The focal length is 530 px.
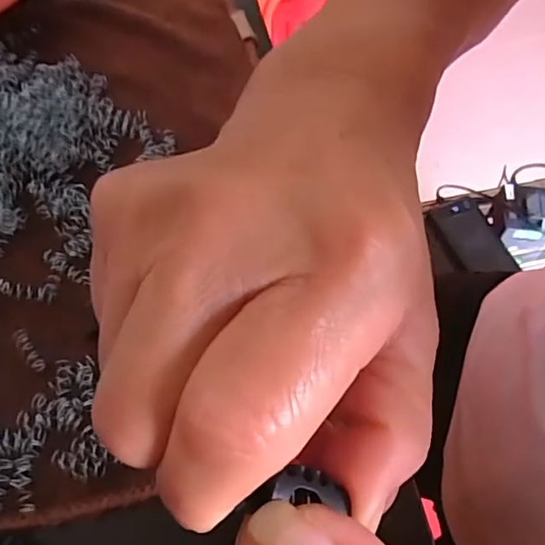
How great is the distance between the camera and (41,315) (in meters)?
0.217

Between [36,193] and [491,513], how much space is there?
28.2 centimetres

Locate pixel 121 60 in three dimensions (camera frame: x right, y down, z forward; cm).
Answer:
(-7.6, -10.5, 29.4)

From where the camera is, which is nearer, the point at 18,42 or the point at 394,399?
the point at 394,399

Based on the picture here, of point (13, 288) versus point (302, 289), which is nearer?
point (302, 289)

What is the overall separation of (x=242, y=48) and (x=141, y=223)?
8.40 inches

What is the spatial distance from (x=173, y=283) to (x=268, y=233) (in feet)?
0.068

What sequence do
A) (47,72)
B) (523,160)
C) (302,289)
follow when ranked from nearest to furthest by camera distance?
(302,289), (47,72), (523,160)

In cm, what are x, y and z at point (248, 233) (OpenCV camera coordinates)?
(-0.4, -0.7, 10.2)

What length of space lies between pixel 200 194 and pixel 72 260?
0.454 ft

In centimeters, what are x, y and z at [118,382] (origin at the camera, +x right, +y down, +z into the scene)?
(-3.0, 2.2, 10.3)

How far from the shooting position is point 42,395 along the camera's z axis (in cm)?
19.2

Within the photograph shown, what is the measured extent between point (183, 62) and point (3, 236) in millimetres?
128

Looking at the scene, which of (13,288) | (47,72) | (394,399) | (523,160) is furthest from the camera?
(523,160)

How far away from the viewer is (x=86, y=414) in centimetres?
19.2

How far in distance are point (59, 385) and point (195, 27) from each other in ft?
0.676

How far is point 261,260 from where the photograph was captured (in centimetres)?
10.0

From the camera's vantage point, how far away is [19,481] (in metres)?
0.176

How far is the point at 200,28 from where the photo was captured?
0.308m

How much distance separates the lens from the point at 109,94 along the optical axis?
276 millimetres

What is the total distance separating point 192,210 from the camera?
0.108 m

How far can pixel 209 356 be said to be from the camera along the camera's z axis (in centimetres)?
9.5
